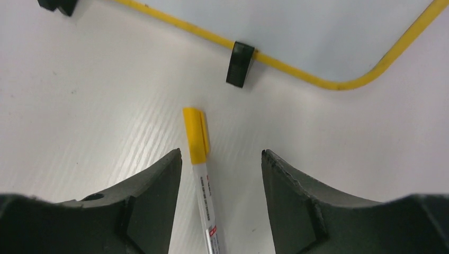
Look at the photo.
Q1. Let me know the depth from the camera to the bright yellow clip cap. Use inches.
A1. Roughly 7 inches

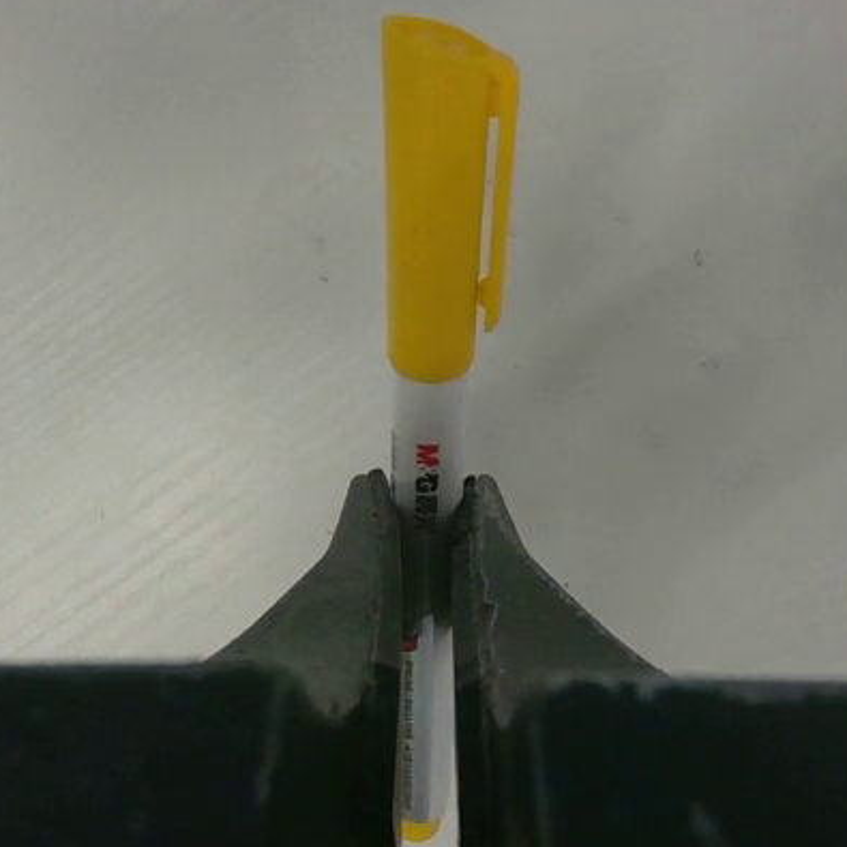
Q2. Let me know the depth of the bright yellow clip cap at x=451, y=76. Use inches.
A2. Roughly 4 inches

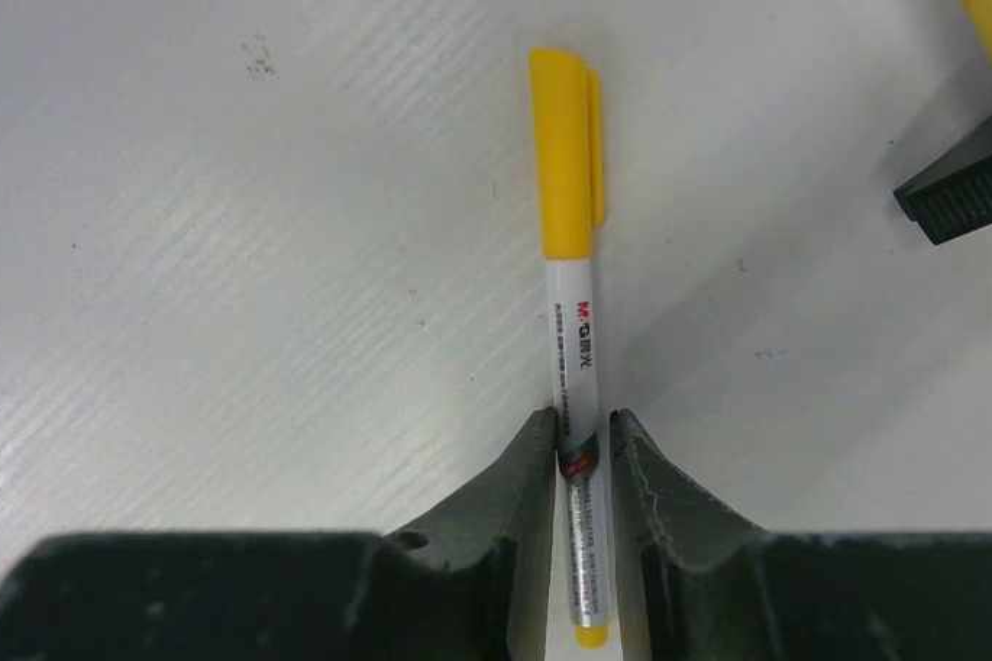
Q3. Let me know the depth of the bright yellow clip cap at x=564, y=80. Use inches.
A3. Roughly 5 inches

